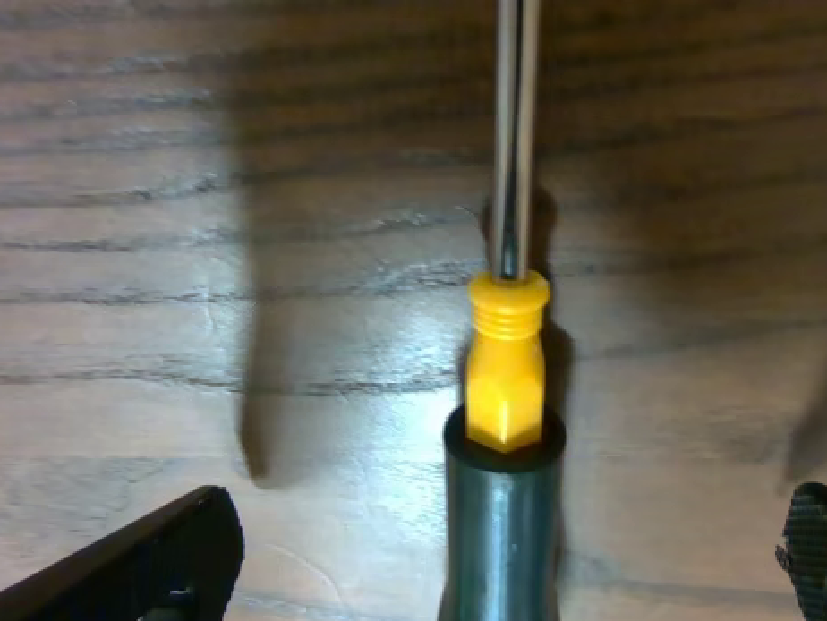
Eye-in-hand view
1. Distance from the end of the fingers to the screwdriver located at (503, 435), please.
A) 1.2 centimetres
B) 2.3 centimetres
B
